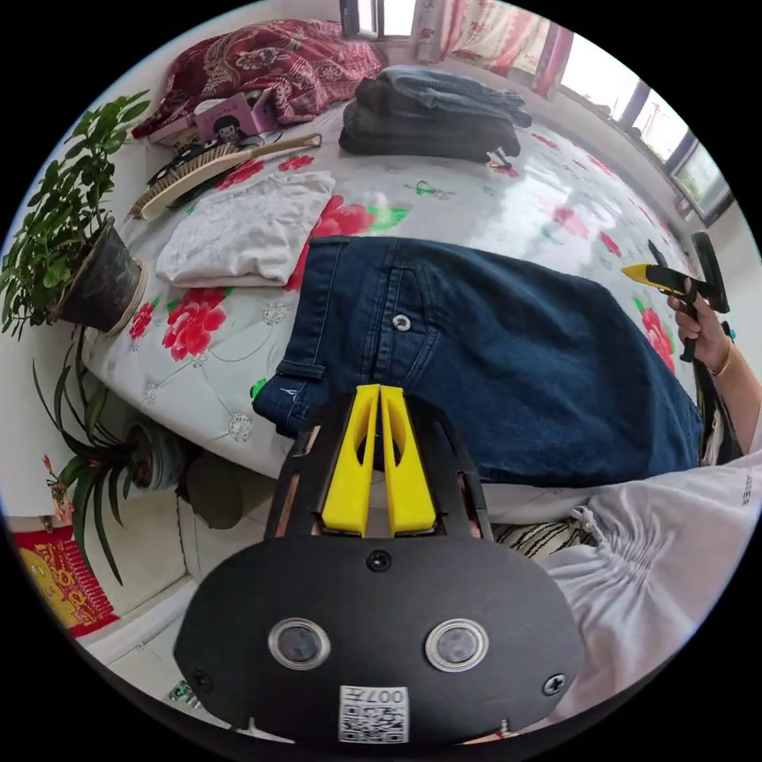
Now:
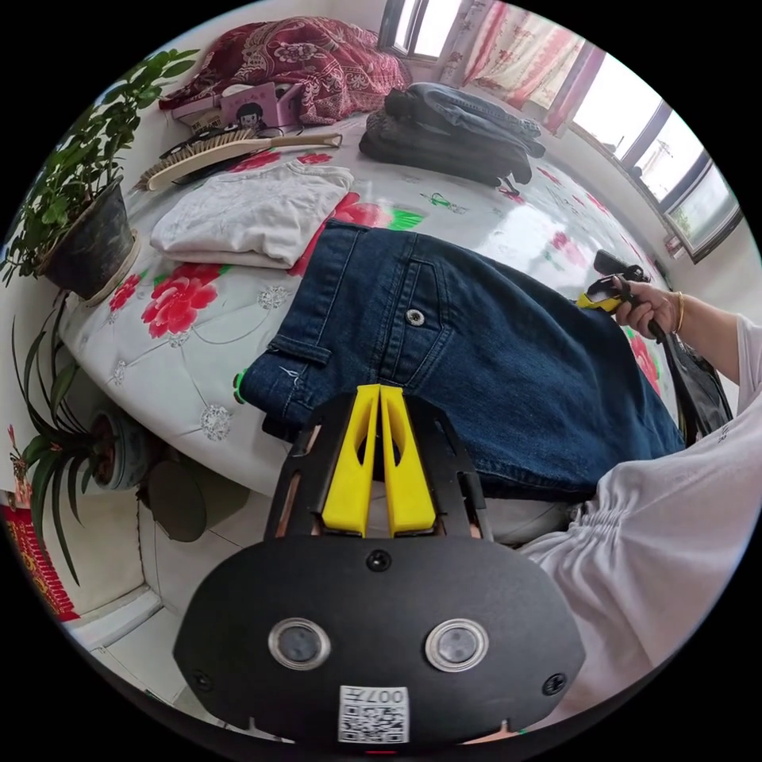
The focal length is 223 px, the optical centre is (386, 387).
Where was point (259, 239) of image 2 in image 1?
[253, 262]
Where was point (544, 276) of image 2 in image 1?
[542, 255]
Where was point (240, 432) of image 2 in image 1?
[260, 435]
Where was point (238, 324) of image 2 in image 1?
[248, 342]
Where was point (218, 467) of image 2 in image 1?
[246, 463]
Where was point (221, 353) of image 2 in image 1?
[237, 369]
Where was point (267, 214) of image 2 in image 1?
[257, 236]
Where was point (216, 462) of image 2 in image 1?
[243, 459]
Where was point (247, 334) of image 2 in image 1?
[256, 351]
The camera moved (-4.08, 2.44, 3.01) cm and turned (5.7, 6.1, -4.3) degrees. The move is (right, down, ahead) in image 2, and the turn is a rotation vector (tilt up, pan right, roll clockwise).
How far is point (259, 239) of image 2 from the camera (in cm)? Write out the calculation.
Match in image 1: (253, 262)
Lens distortion: too large to triangulate
Estimated depth ≈ 23.3 cm
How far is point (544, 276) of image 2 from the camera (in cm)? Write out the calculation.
Match in image 1: (542, 255)
Lens distortion: too large to triangulate
Estimated depth ≈ 34.2 cm
